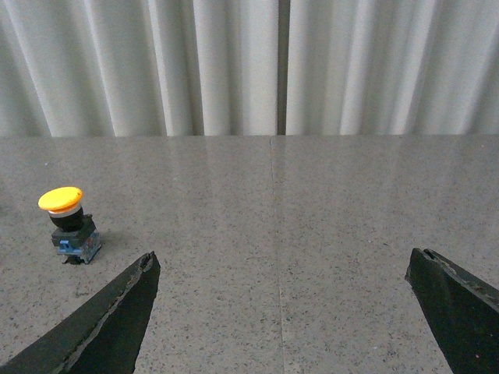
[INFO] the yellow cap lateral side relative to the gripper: left
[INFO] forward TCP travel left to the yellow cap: 6.9 inches
